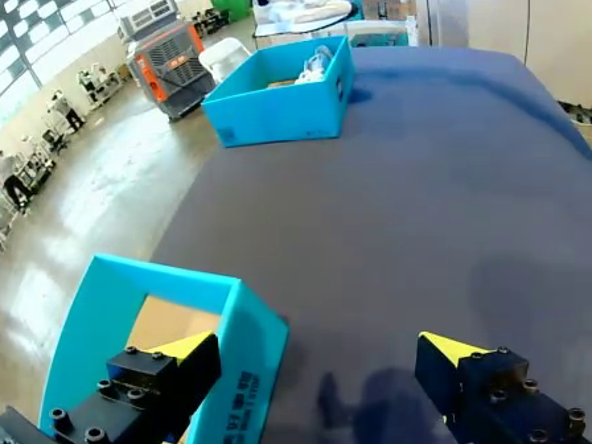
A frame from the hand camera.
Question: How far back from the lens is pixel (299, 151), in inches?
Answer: About 23.3 in from the camera.

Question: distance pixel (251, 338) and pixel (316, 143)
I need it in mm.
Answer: I'd say 445 mm.

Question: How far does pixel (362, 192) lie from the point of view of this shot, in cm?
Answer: I'd estimate 46.9 cm.

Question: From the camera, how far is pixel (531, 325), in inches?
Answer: The camera is 9.7 in from pixel (531, 325).

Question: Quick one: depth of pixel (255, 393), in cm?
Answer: The camera is 26.7 cm from pixel (255, 393).

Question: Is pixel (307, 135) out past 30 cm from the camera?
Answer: Yes

